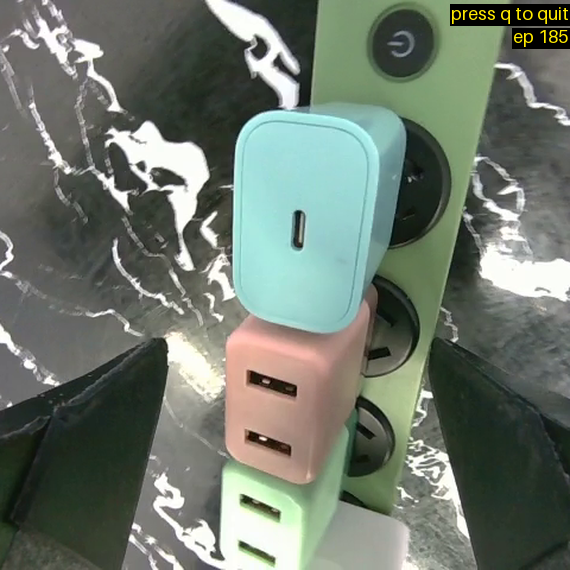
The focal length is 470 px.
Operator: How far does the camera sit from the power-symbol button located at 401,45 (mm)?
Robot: 117
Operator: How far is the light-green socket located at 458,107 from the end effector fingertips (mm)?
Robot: 84
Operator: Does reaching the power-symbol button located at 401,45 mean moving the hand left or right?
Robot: right
